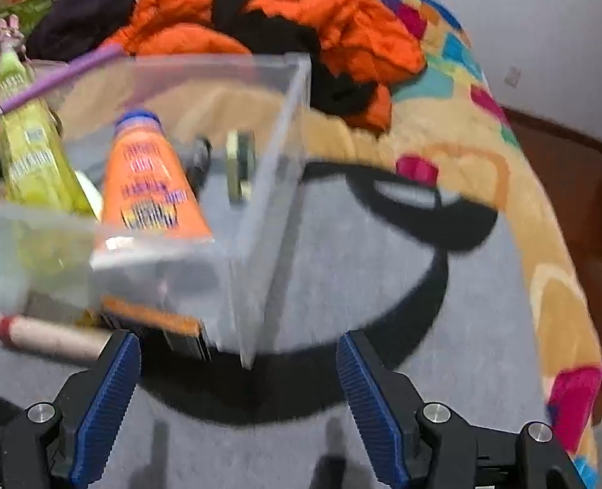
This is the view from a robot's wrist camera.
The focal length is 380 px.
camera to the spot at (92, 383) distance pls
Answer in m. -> Somewhere near 0.08 metres.
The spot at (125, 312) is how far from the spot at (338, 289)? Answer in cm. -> Roughly 10 centimetres.
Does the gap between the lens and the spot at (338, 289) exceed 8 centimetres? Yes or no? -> Yes.
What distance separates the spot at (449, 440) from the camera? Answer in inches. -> Depth: 3 inches.
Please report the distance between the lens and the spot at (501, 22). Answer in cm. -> The camera is 141 centimetres from the spot at (501, 22).
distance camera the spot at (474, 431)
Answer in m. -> 0.07 metres from the camera.
